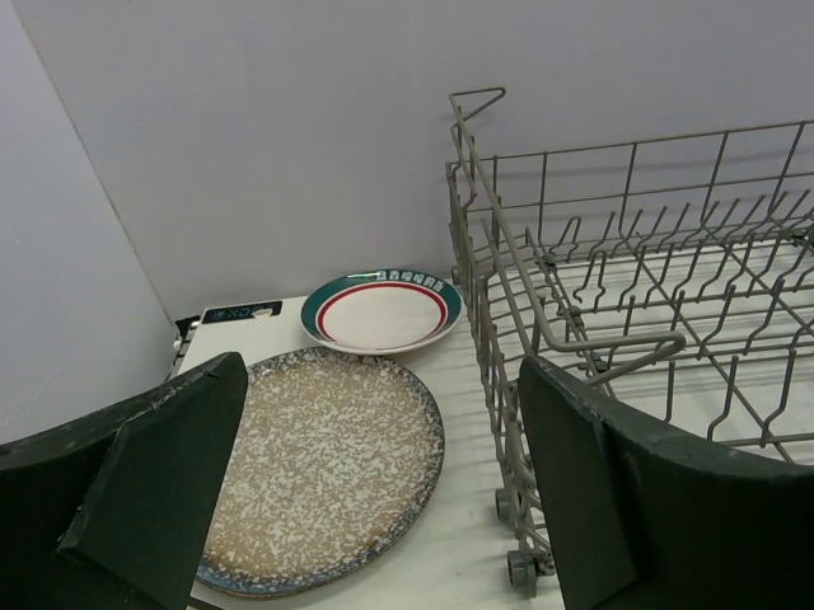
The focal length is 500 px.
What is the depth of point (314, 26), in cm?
50.9
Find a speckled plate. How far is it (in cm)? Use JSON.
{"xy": [335, 469], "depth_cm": 45.9}
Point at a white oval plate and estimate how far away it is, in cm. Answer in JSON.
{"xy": [386, 310], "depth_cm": 64.2}
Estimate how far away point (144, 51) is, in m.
0.508
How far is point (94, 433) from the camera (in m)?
0.085
